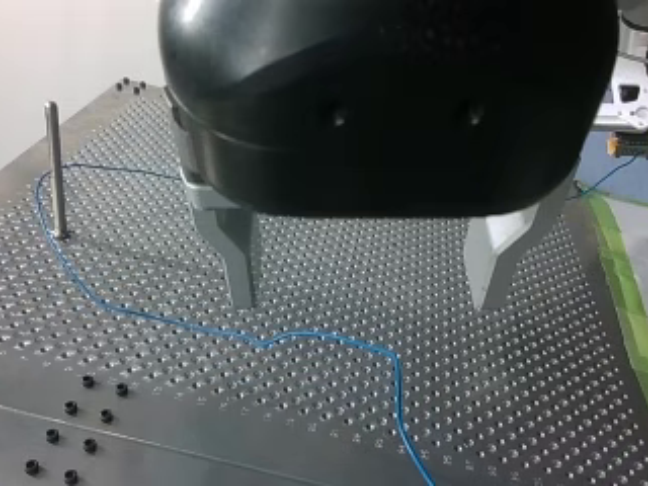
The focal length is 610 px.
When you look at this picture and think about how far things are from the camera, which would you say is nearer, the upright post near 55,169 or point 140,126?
The upright post near 55,169 is closest.
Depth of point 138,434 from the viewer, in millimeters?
Around 495 mm.
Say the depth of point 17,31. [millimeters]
Estimated at 1564 mm.
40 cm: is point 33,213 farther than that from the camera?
yep
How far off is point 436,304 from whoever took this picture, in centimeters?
71.2 cm, roughly.
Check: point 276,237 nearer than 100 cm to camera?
yep
